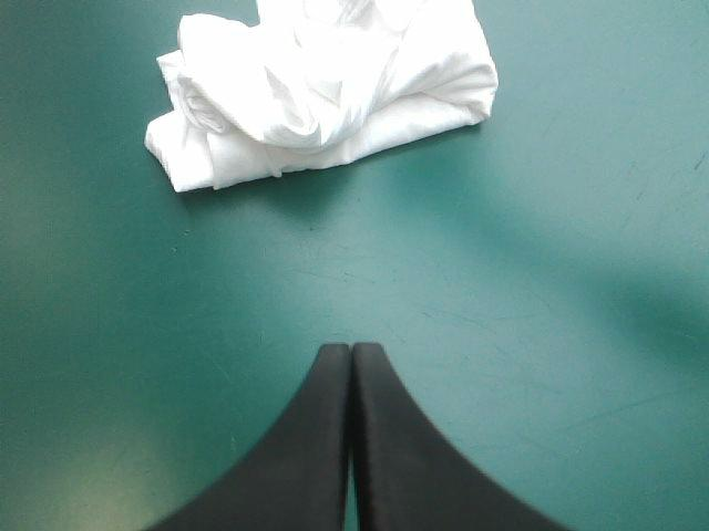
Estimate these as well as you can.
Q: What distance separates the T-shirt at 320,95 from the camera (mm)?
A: Close to 402 mm.
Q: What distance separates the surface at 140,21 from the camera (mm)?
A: Close to 445 mm.
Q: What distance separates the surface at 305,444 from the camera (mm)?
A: Close to 78 mm.
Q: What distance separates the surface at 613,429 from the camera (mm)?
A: Close to 357 mm.
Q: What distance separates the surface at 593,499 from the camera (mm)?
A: Close to 345 mm.
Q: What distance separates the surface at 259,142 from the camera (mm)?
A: Close to 365 mm.
